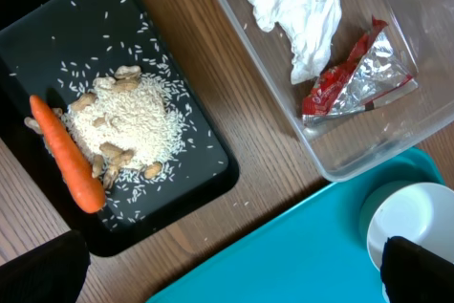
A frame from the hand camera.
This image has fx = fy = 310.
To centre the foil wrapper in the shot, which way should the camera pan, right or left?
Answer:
Right
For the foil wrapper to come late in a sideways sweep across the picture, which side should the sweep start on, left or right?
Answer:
Left
